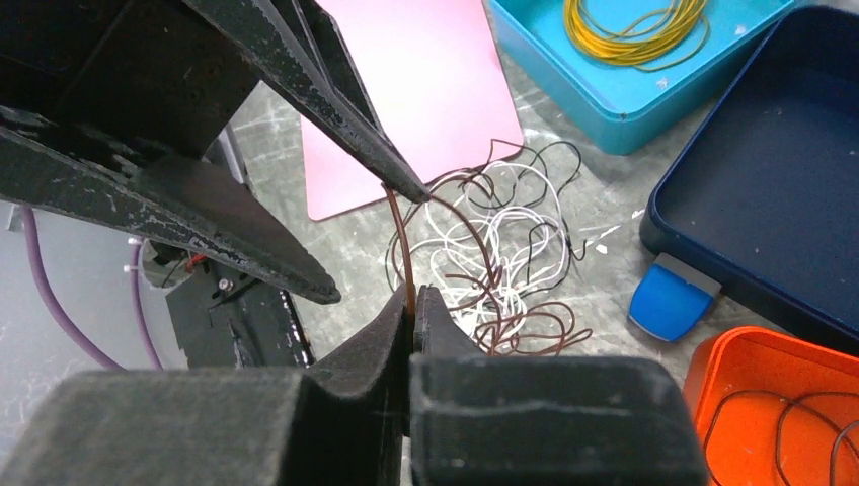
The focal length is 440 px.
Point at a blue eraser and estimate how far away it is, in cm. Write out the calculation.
Location: (675, 293)
Endpoints: (649, 333), (692, 268)
Apparent size = √((692 − 649)² + (333 − 268)²) = 78 px
Actual size ≈ 5.3 cm
Distance from the camera = focal length × actual size ÷ apparent size = 440 × 5.3 ÷ 78 = 29.9 cm
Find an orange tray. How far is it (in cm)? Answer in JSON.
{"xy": [753, 358], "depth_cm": 28.5}
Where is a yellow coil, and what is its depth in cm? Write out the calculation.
Location: (618, 48)
Endpoints: (568, 35), (708, 35)
Apparent size = 708 − 568 = 140 px
Actual size ≈ 11.2 cm
Distance from the camera = focal length × actual size ÷ apparent size = 440 × 11.2 ÷ 140 = 35.2 cm
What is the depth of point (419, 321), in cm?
10.5
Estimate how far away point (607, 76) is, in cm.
37.7
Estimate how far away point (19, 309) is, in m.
0.530
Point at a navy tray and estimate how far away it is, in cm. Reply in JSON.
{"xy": [753, 207], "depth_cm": 31.3}
